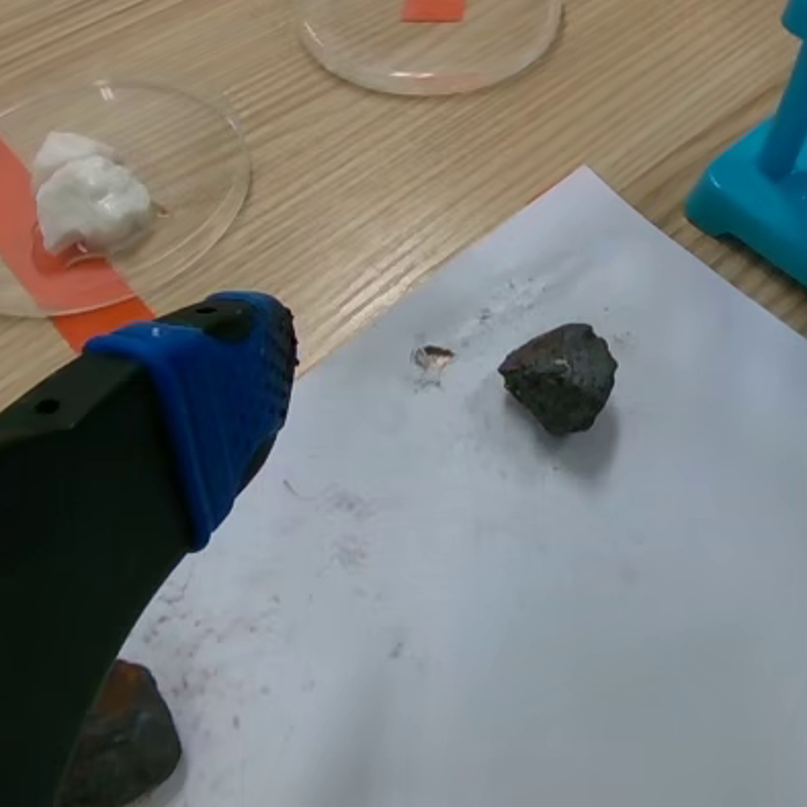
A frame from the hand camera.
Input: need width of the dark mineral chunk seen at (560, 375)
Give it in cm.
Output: 2.3 centimetres
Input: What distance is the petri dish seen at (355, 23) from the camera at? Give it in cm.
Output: 27.4 centimetres
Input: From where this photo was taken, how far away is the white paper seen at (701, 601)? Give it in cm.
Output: 16.8 centimetres
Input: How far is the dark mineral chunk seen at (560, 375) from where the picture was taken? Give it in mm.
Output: 176 millimetres
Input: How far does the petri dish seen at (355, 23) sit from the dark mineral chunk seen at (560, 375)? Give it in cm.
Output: 16.4 centimetres
